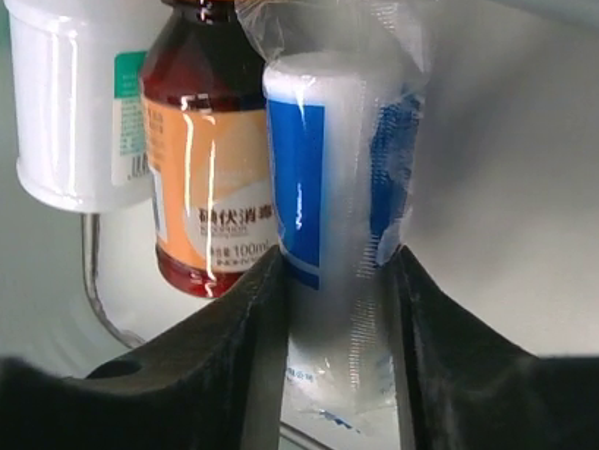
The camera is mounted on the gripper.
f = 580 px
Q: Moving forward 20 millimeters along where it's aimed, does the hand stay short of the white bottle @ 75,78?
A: Yes
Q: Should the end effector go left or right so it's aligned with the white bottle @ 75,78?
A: Hmm, left.
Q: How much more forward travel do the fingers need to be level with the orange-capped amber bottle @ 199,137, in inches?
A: That'd be 0.8 inches.
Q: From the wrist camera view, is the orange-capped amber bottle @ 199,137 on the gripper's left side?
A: Yes
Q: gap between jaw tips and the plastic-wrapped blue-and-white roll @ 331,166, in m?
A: approx 0.039 meters
